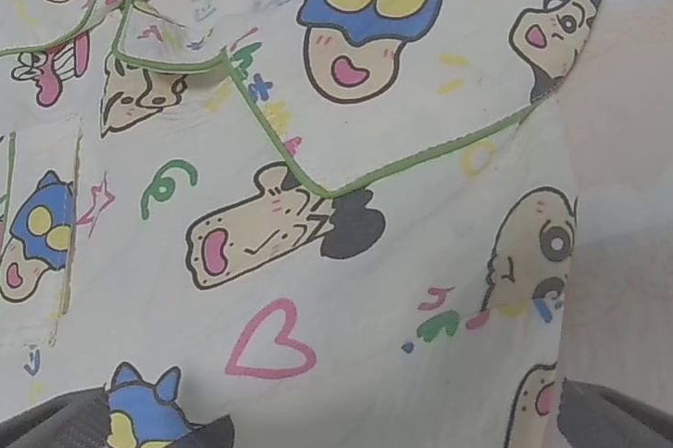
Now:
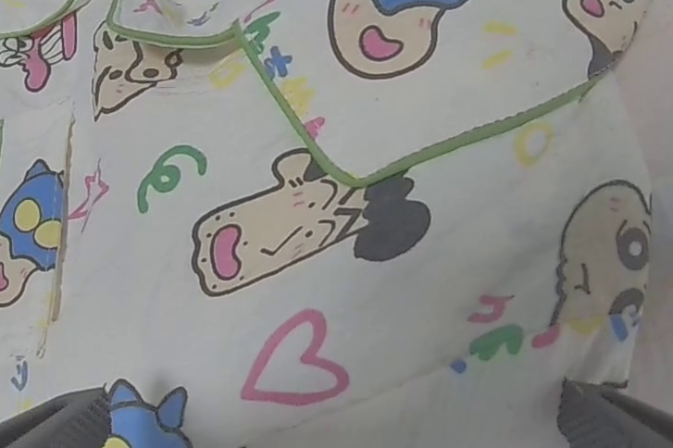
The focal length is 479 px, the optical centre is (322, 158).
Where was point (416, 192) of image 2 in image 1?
[374, 202]
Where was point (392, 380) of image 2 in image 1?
[352, 359]
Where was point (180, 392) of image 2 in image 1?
[174, 371]
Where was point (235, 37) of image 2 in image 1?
[223, 64]
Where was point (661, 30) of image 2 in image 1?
[601, 54]
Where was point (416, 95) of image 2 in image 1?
[379, 118]
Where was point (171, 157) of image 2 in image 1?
[168, 170]
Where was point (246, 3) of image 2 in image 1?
[233, 31]
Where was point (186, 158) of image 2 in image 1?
[180, 171]
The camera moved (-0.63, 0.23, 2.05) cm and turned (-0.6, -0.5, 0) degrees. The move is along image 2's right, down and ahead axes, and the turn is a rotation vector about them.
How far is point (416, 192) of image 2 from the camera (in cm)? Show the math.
Match in image 1: (374, 202)
Lens distortion: small
Without the rotation = (374, 202) rotated by (0.6, 0.5, 0) degrees = (378, 197)
Disparity in x = 378 − 416 = -38 px
Pixels from centre = 378 − 322 = 56 px
Depth = (focal length × move right − pixels from centre × move ahead) / disparity = (479 × (-0.63) − 56 × 2.05) / (-38) = (-301.77 − 114.8) / (-38) = -416.57 / (-38) = 11.0 cm
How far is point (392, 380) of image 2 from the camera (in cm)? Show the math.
Match in image 1: (352, 359)
Lens distortion: too large to triangulate
Depth ≈ 9.8 cm
